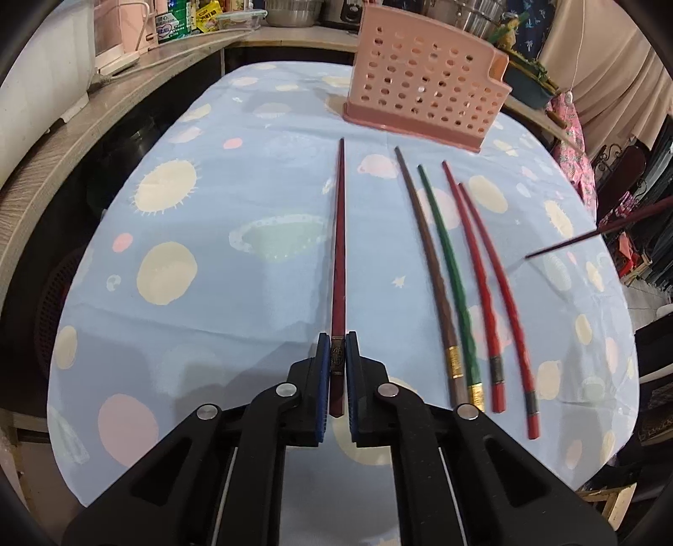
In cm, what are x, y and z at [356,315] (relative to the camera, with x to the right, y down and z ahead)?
(1.1, 2.5, 15.1)

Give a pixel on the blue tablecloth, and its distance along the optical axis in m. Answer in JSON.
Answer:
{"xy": [189, 311], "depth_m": 0.135}

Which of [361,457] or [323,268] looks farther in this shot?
[323,268]

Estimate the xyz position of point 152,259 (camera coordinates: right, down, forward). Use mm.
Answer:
(-129, -9, 146)

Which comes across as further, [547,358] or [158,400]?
[547,358]

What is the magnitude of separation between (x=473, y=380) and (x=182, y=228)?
0.728 ft

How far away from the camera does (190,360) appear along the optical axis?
12.2 cm

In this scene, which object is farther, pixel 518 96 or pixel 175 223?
pixel 518 96

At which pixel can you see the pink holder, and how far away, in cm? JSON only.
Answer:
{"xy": [425, 84], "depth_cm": 20.7}

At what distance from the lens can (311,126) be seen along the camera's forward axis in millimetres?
244

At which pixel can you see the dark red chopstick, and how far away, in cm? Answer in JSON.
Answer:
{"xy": [338, 251], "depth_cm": 16.6}

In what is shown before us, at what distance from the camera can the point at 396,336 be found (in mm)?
147

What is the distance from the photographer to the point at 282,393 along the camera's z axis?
2.77 inches

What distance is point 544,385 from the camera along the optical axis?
139 millimetres

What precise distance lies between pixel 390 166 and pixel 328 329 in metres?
0.163

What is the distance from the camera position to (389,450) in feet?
0.375

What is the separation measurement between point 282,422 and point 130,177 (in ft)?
0.866

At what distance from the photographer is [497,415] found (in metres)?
0.127

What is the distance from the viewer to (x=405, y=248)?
180mm

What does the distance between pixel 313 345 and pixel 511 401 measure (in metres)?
0.142
